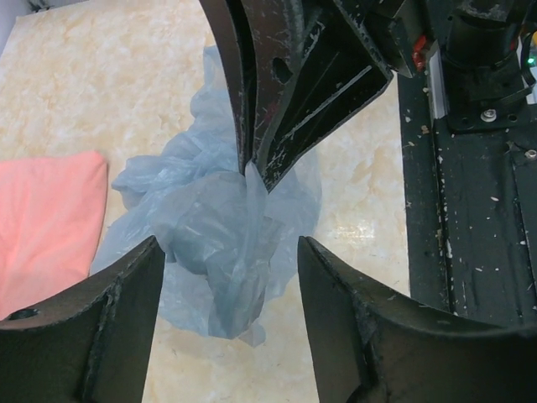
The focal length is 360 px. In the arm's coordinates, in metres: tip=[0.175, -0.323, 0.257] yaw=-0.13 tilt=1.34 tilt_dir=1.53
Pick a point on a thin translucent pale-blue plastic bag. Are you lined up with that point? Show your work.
Thin translucent pale-blue plastic bag: at (227, 228)
Where the gripper would land if it went straight down: (239, 257)
Offset right in the image ≈ -0.005 m
Offset up in the image ≈ 0.013 m
Image right, in the arm's axes = (cos(yaw), sin(yaw)) = (cos(-0.13), sin(-0.13)) = (0.992, -0.130)
Image up, in the arm's axes = (-sin(yaw), cos(yaw)) = (0.130, 0.992)
Move = offset right * image right + offset up * image up = -0.005 * (0.992, -0.130) + 0.013 * (0.130, 0.992) = (-0.003, 0.014) m
New position = tip + move = (0.175, -0.323) + (-0.003, 0.014) = (0.172, -0.309) m
Distance to move = sqrt((-0.003)^2 + 0.014^2) = 0.014 m
Lined up (within 0.02 m)? 0.014 < 0.02, so yes
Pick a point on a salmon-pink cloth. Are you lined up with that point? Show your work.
Salmon-pink cloth: at (27, 222)
Where the gripper would land if it went straight down: (239, 257)
Offset right in the image ≈ -0.364 m
Offset up in the image ≈ 0.140 m
Image right, in the arm's axes = (cos(yaw), sin(yaw)) = (cos(-0.13), sin(-0.13)) = (0.992, -0.130)
Image up, in the arm's axes = (-sin(yaw), cos(yaw)) = (0.130, 0.992)
Move = offset right * image right + offset up * image up = -0.364 * (0.992, -0.130) + 0.140 * (0.130, 0.992) = (-0.343, 0.186) m
New position = tip + move = (0.175, -0.323) + (-0.343, 0.186) = (-0.168, -0.137) m
Distance to move = sqrt((-0.343)^2 + 0.186^2) = 0.390 m
Lined up (within 0.02 m)? 0.390 >= 0.02, so no
